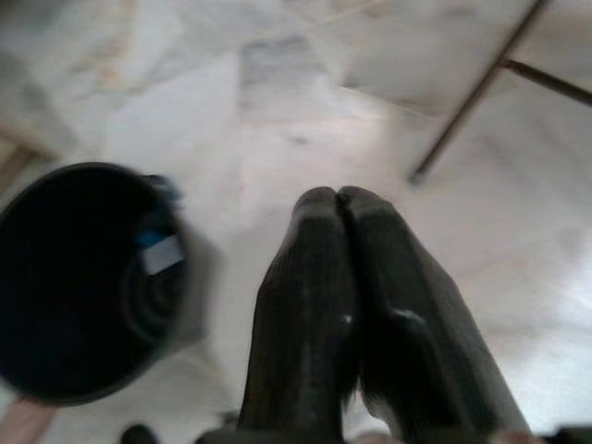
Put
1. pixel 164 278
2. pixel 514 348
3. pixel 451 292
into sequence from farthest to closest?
pixel 164 278 → pixel 514 348 → pixel 451 292

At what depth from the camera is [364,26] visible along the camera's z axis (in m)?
0.832

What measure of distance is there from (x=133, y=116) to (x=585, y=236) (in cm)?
95.4

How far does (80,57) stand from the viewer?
2.899ft

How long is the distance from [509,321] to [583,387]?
0.143 m

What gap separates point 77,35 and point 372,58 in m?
0.702

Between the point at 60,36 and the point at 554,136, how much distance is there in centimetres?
114.7

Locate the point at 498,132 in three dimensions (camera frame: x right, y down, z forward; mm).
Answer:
(431, -183, 778)

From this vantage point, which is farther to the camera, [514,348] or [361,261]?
[514,348]

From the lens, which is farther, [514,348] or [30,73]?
[30,73]

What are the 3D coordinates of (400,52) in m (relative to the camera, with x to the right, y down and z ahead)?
(0.235, -0.367, 0.814)

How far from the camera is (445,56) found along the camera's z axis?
80.4 centimetres

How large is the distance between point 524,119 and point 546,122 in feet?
0.148

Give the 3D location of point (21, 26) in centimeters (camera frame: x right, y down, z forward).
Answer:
(-66.3, -47.6, 92.3)

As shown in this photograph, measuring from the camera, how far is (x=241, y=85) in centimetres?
83.2

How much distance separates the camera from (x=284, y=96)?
32.23 inches

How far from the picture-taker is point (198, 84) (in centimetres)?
84.2

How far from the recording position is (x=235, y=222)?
76.9cm

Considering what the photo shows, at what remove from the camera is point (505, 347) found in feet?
2.085

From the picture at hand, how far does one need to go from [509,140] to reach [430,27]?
0.301 m

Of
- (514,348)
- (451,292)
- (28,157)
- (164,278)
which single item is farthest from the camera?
(28,157)

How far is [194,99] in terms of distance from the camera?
83.6cm

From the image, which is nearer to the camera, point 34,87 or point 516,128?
point 516,128
